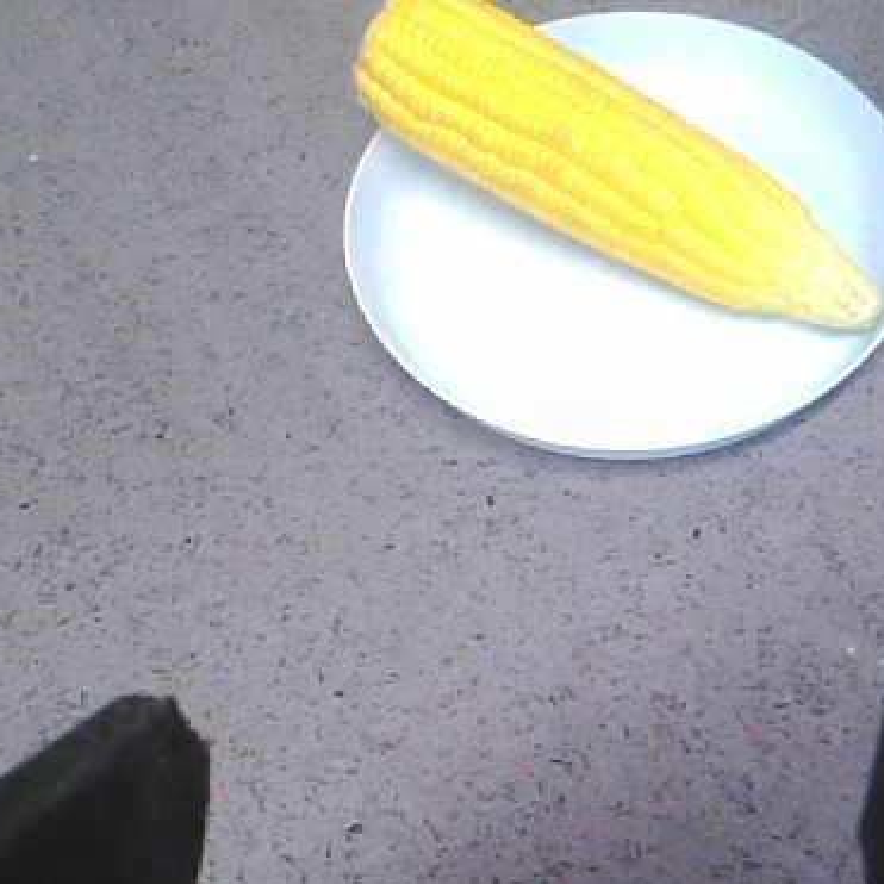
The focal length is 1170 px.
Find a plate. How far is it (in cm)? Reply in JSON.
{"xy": [551, 344], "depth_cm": 36.8}
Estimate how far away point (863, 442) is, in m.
0.350
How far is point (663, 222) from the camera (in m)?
0.351
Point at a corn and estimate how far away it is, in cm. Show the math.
Position in the image: (468, 82)
Endpoints: (584, 238), (661, 107)
Size in pixels = √((661 − 584)² + (238 − 107)²) = 152 px
Real size ≈ 4.5 cm
Depth = focal length × real size ÷ size in pixels = 1170 × 4.5 ÷ 152 = 34.6 cm
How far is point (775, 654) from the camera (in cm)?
31.9
